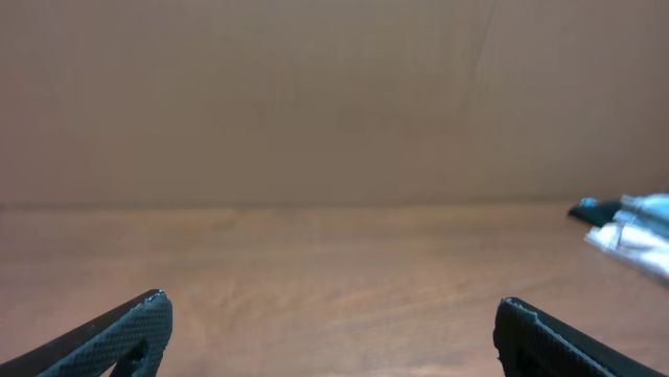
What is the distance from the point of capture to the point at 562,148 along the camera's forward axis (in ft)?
2.374

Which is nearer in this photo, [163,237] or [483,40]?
[163,237]

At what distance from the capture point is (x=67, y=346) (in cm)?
6.2

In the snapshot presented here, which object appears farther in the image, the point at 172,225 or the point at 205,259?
the point at 172,225

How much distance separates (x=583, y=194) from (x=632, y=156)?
0.432 ft

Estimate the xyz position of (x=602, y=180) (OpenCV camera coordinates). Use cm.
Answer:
(63.0, -2.1, 79.3)

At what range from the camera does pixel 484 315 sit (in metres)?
0.430

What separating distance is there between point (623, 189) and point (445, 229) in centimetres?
54.5

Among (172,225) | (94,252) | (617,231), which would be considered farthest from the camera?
(617,231)

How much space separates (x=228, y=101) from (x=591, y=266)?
0.650m

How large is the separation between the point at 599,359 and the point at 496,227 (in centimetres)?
64.0

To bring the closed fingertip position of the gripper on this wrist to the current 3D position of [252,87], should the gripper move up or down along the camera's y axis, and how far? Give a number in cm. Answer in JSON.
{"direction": "up", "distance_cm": 19.9}

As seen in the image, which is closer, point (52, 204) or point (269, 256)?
point (269, 256)

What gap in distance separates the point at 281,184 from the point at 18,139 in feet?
1.386

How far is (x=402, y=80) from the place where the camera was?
585 mm

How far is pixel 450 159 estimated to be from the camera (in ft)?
2.240

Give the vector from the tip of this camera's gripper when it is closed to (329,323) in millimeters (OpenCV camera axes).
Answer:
(-6, 124, 306)

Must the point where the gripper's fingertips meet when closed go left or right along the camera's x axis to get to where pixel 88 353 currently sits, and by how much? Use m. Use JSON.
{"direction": "left", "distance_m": 0.047}

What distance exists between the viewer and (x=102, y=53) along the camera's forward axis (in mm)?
494

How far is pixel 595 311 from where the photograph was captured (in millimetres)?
451

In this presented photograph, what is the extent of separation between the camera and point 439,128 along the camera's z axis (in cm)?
64.4

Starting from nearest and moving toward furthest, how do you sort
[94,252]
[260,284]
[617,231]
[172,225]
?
[260,284] → [94,252] → [172,225] → [617,231]

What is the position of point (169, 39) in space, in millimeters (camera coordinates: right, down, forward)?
(-245, -222, 498)

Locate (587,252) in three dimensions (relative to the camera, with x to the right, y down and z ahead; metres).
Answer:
(0.440, 0.110, 0.586)

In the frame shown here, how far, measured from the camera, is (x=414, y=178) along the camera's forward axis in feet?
2.258

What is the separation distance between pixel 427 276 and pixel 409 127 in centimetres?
27.8

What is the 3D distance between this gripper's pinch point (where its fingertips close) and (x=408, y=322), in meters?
0.352
